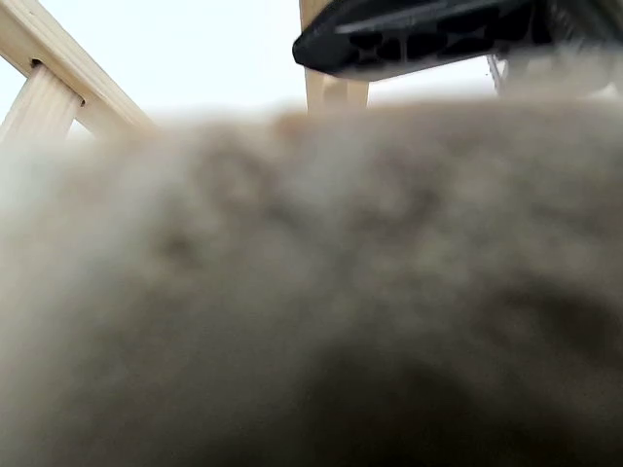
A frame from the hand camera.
Q1. In this image, which is closer: point x=129, y=296 or point x=131, y=107?
A1. point x=129, y=296

Q2. What's the depth to point x=211, y=303?
A2. 69 mm

Q3. If you measured straight from point x=129, y=296 to point x=127, y=398 with a ruler, what would you get?
A3. 28 mm

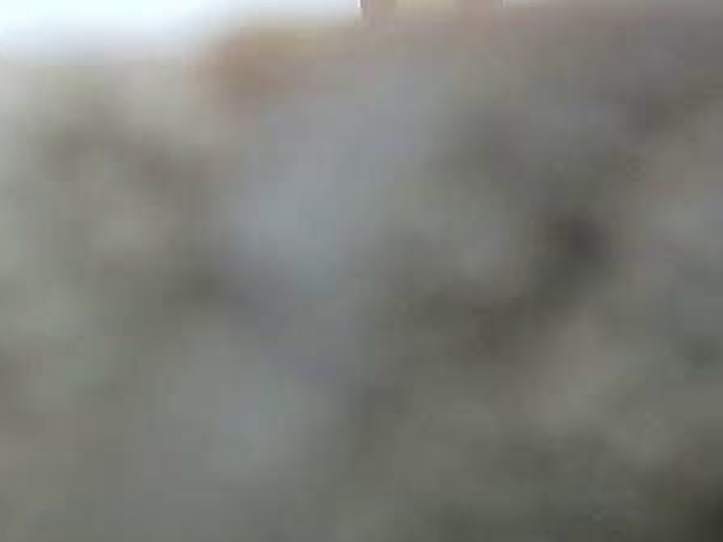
Q4. In this image, which is closer: point x=342, y=451 or point x=25, y=388?
A4. point x=342, y=451

Q5. What's the depth to point x=6, y=485?
A5. 68 mm

Q6. If you measured straight from point x=15, y=354 to point x=6, y=485 with a ruler, what would you get?
A6. 29 mm

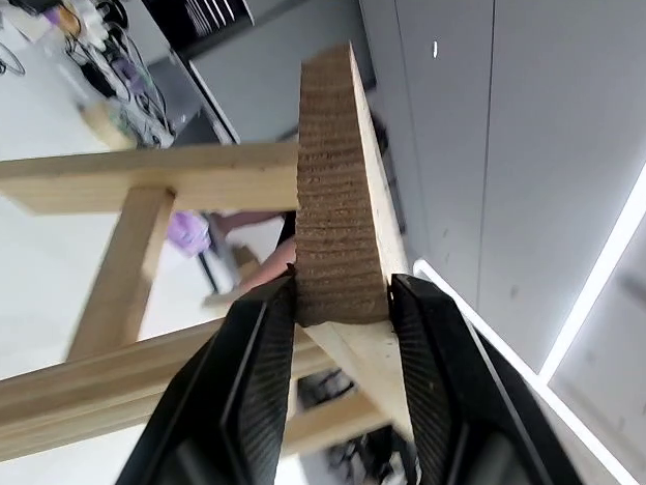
Q7. In this image, which is closer: point x=93, y=420 or point x=36, y=38?
A7. point x=93, y=420

Q8. What's the depth to point x=328, y=347?
A8. 99 mm

Q9. If you measured straight from point x=26, y=82 to point x=328, y=347 with a ruler, what would you get?
A9. 778 mm

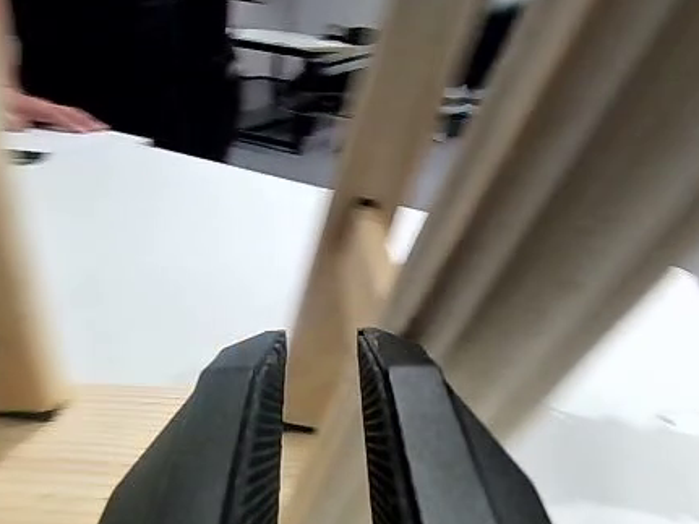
Q10. In this image, which is closer: point x=365, y=240 or point x=257, y=443?
A10. point x=257, y=443

Q11. What's the depth to point x=17, y=451?
A11. 199 mm

Q12. If you measured straight from point x=34, y=369 to point x=17, y=451 with a ruler, what would you get?
A12. 37 mm

